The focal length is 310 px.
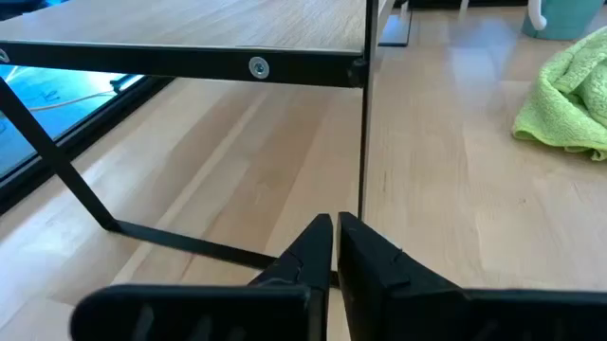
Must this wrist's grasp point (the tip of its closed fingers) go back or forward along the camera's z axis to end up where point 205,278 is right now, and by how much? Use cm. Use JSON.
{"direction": "forward", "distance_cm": 9.4}

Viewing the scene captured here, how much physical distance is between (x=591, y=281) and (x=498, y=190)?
79 mm

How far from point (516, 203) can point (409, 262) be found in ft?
0.680

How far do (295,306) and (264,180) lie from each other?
238mm

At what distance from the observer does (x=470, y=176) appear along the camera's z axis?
9.88 inches

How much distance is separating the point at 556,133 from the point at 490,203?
0.097 m

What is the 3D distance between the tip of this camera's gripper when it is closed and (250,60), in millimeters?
64

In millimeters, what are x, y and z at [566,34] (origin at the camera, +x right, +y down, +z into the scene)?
(365, -195, 426)

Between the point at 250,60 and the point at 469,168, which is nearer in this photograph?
the point at 250,60

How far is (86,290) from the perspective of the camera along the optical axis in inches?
8.03

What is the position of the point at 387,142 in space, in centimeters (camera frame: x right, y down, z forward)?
(7.8, -3.0, 29.5)

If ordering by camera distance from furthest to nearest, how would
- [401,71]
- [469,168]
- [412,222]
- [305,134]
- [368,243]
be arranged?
[401,71] > [305,134] > [469,168] > [412,222] > [368,243]

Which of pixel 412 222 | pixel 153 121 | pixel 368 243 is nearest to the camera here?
pixel 368 243

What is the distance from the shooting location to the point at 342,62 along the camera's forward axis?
93 millimetres

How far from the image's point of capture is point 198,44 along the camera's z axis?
10.7cm

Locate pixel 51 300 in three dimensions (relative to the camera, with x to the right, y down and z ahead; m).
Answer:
(-0.168, 0.084, 0.201)

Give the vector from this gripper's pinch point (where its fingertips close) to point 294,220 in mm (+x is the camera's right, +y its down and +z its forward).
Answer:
(-19, 16, 124)

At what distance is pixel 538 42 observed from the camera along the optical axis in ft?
1.414

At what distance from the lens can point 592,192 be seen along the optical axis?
227 mm

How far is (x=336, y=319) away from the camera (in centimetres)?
17.6

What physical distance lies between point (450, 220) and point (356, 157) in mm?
97

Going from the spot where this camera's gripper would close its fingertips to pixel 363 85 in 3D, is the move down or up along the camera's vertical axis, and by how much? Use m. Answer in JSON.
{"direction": "up", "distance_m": 0.046}

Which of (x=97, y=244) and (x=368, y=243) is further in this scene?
(x=97, y=244)

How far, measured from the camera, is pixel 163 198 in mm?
265

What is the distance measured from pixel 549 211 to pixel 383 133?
0.148m

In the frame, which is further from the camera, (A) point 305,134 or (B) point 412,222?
(A) point 305,134

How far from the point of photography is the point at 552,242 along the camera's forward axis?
200 millimetres
